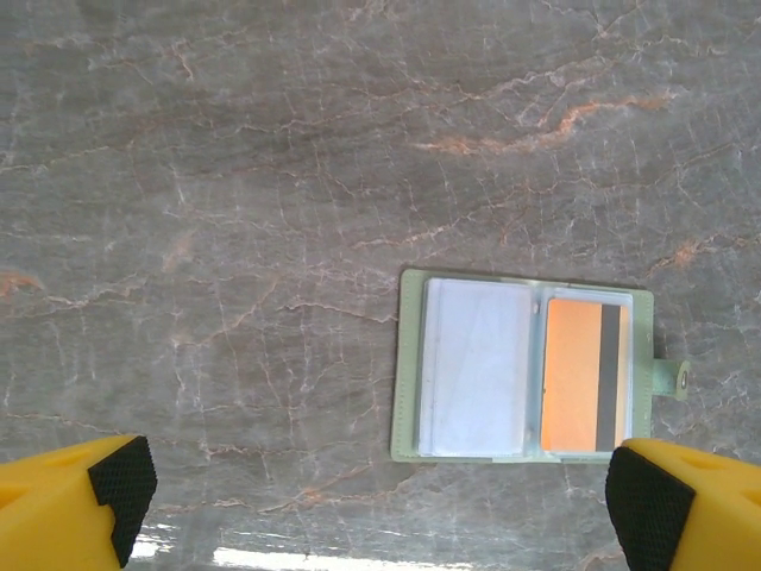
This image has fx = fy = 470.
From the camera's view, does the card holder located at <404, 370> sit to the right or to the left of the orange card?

Left.

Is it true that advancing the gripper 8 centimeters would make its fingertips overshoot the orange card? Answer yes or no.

No.

